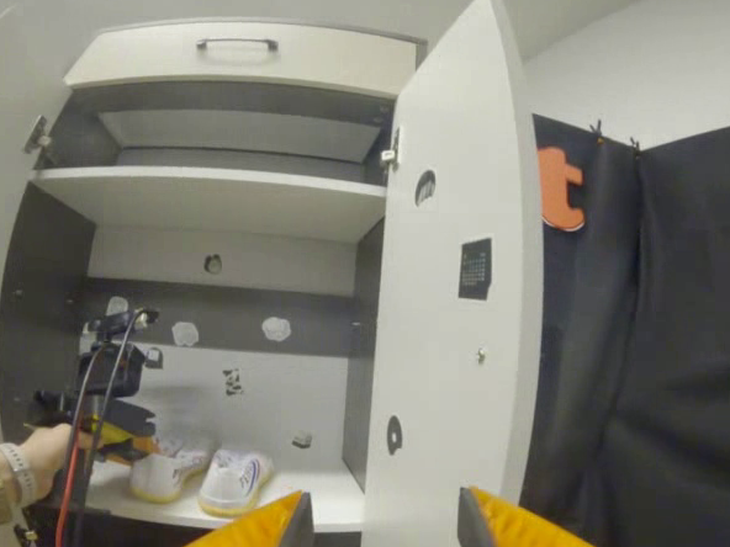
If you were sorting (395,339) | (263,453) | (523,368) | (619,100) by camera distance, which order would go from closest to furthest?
1. (523,368)
2. (395,339)
3. (263,453)
4. (619,100)

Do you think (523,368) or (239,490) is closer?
(523,368)

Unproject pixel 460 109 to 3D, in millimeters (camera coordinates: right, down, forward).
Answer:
(69, -143, 269)

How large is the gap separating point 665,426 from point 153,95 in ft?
4.23

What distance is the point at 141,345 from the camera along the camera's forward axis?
54.8cm

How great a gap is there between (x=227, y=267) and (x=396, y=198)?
0.33 m

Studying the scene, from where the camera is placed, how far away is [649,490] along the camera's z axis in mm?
678

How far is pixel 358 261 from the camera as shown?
616 mm

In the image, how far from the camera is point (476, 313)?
0.21 meters

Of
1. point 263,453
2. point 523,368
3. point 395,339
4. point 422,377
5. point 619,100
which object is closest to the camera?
point 523,368

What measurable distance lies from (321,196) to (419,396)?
11.14 inches

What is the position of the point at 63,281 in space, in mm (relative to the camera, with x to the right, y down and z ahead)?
(-446, -8, 461)

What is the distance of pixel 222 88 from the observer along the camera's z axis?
43.9cm

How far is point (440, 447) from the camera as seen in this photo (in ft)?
0.75

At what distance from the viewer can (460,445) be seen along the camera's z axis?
20.4cm

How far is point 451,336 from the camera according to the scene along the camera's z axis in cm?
24.1

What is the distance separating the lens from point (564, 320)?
882 millimetres

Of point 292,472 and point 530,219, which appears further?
point 292,472

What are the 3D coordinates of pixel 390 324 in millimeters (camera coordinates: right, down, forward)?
(24, 55, 372)

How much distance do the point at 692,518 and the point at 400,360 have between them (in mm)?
976

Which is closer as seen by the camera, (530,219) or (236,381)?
(530,219)

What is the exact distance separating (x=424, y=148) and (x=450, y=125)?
5.4cm

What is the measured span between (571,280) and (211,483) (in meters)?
0.92
